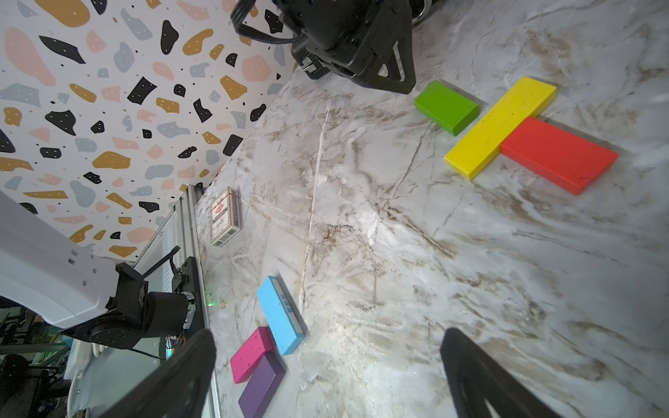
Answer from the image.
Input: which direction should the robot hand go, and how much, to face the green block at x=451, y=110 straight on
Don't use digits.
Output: Twelve centimetres to the right / six centimetres up.
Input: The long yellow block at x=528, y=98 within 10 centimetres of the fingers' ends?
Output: No.
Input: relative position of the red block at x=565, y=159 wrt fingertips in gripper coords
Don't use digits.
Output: Seventeen centimetres to the right / four centimetres up / ten centimetres forward.
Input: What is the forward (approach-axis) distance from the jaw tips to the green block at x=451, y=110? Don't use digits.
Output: Nineteen centimetres.
